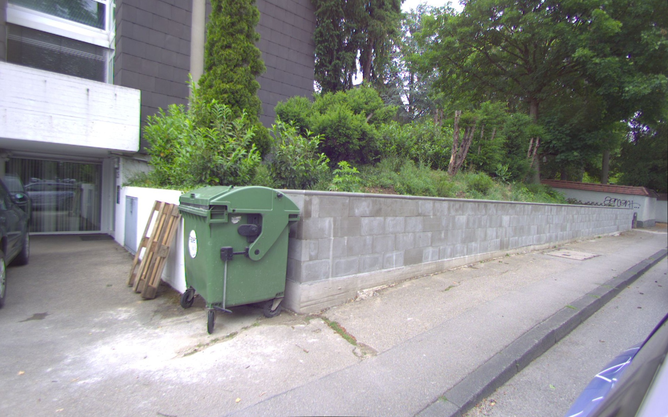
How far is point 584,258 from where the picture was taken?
315 inches

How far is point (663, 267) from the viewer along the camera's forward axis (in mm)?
8144

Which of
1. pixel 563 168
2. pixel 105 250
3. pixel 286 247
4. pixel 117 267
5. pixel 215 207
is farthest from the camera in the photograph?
pixel 563 168

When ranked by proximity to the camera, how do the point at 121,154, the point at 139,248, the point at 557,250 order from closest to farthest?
the point at 139,248
the point at 121,154
the point at 557,250

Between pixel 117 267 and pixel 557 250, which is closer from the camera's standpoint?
pixel 117 267

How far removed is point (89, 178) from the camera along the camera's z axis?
9.61 metres

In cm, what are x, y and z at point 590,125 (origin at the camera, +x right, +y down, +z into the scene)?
(1302, -380, 1725)

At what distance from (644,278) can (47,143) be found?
1224 cm

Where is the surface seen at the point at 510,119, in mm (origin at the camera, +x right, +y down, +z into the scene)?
(7483, -3391, 14256)

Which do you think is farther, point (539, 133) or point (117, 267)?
point (539, 133)

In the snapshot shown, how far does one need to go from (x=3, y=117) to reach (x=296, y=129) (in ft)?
17.6

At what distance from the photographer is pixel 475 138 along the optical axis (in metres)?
13.3

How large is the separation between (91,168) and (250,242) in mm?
10283

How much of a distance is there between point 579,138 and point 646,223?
22.9 ft

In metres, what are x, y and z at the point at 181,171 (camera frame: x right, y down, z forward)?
(-2.07, -0.44, 4.82)

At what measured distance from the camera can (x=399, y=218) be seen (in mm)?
5216

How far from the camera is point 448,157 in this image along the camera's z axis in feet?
40.4

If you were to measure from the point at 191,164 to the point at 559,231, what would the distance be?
10290 millimetres

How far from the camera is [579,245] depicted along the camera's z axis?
10.2m

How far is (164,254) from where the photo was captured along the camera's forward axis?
14.7ft

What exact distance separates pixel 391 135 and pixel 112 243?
7803 millimetres

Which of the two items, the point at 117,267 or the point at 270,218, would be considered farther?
the point at 117,267

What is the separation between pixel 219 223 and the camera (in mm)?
3393
